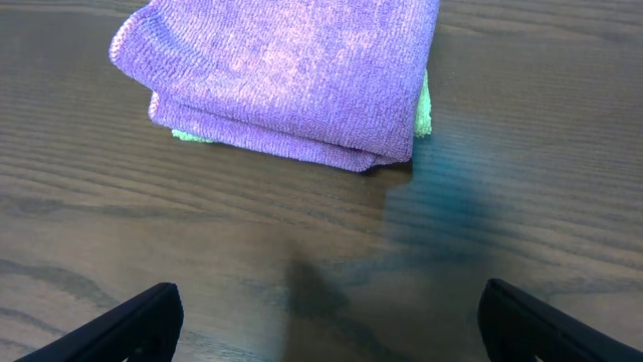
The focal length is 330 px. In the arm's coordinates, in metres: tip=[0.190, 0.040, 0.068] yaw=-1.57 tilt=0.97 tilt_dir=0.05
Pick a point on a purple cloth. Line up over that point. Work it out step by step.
Purple cloth: pixel (284, 78)
Where the gripper would land: (331, 325)
Gap right in the picture ≈ -0.018 m
Gap up in the picture ≈ 0.098 m
Picture right, in the arm's axes = (cos(yaw), sin(yaw)) = (cos(-1.57), sin(-1.57)) = (0.001, -1.000)
Picture up, in the arm's axes = (-sin(yaw), cos(yaw)) = (1.000, 0.001)
Move = gap right × picture right + gap up × picture up = -0.018 × (0.001, -1.000) + 0.098 × (1.000, 0.001) = (0.098, 0.018) m
New position = tip + move = (0.190, 0.040) + (0.098, 0.018) = (0.288, 0.058) m
Length of the move = √(0.098² + 0.018²) = 0.100 m
Lined up before moving (within 0.02 m)? 0.100 ≥ 0.02, so no
